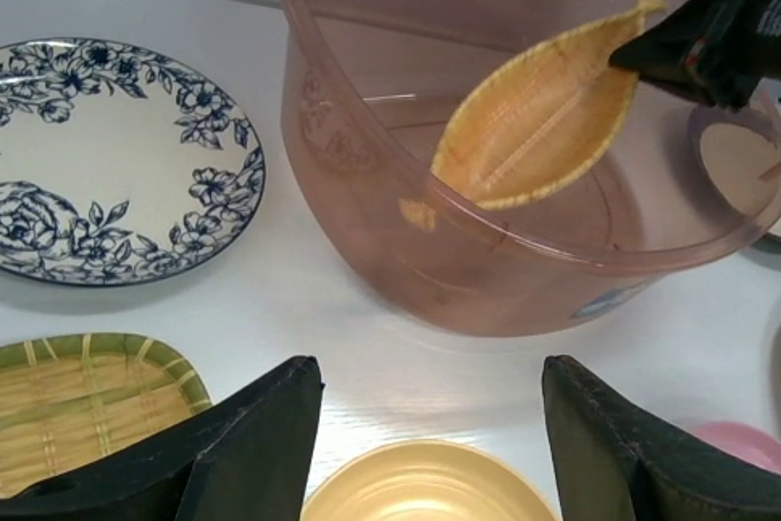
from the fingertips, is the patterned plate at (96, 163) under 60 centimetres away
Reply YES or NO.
YES
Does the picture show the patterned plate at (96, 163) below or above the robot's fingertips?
above
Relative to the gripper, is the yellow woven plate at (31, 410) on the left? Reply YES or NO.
YES
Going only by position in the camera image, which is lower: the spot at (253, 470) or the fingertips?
the spot at (253, 470)
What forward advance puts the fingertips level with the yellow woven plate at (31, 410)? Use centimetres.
approximately 8.4 centimetres
